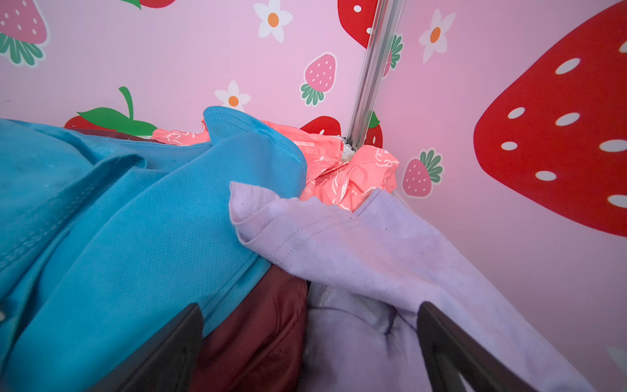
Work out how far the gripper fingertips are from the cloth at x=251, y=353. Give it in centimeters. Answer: roughly 4.3 cm
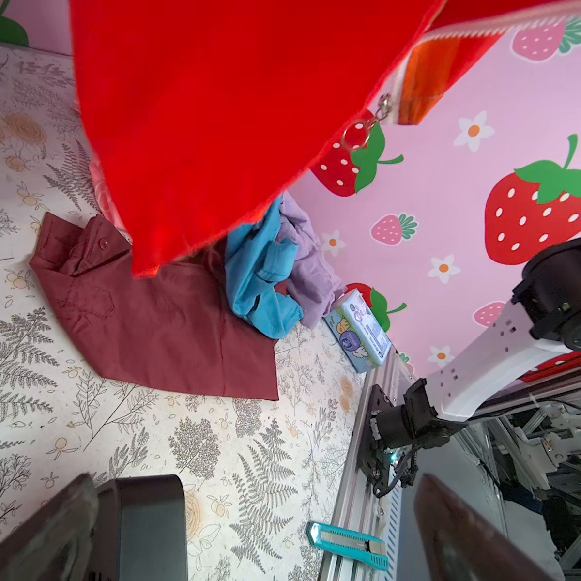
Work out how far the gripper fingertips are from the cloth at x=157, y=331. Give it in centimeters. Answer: roughly 29.4 cm
